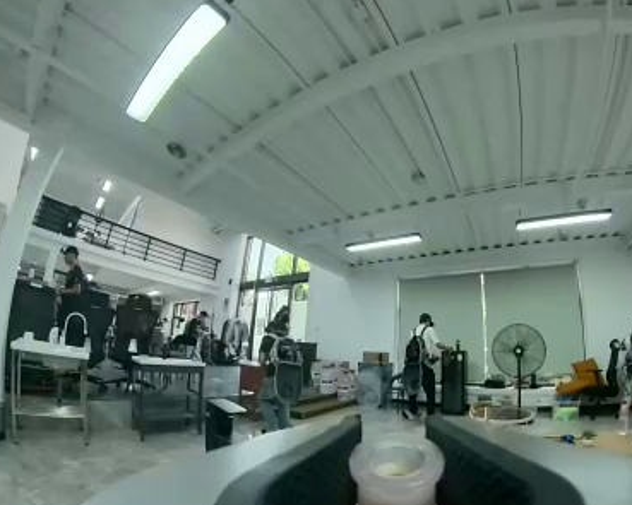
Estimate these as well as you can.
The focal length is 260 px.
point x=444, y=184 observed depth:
3.421 meters
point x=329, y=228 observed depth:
5.225 meters
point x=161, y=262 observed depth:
7.760 meters
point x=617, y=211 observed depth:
2.653 meters
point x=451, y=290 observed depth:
5.882 meters
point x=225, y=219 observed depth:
4.885 meters
